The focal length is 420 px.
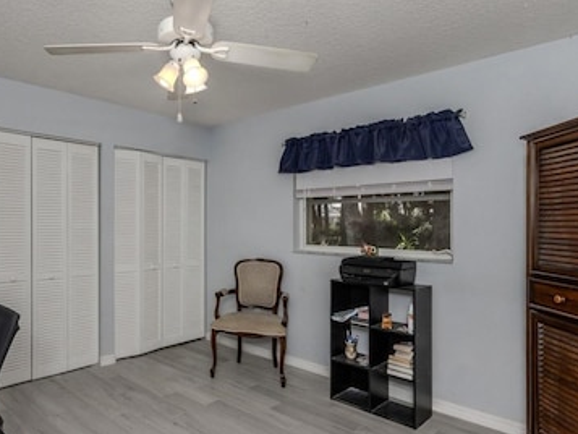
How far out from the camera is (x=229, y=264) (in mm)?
4528

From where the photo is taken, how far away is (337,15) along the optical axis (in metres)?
2.43

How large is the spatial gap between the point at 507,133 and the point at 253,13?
181 cm

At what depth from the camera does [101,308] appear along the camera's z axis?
3663 millimetres

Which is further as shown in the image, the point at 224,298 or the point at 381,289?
the point at 224,298

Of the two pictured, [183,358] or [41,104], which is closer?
[41,104]

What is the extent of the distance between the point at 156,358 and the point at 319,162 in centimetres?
246

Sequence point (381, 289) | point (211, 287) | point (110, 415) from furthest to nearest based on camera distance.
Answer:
point (211, 287) > point (381, 289) > point (110, 415)

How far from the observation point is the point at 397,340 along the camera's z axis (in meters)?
3.18

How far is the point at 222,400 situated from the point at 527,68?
10.0 ft

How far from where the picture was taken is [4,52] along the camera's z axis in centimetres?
268

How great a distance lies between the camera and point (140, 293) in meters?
4.00

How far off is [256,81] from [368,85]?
90 centimetres

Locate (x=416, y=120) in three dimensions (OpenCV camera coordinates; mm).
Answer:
(888, -659, 3284)

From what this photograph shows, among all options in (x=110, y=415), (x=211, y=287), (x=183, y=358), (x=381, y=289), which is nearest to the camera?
(x=110, y=415)

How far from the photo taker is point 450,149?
3112 millimetres

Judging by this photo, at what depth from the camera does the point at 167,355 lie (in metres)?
4.01

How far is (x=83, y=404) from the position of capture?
9.18ft

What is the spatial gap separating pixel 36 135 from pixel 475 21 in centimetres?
321

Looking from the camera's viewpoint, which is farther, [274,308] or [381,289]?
[274,308]

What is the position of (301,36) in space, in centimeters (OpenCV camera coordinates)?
(4, -103, 264)

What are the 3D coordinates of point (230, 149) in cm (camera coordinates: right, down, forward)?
(-68, -69, 462)

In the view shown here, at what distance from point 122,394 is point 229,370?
1.03 metres
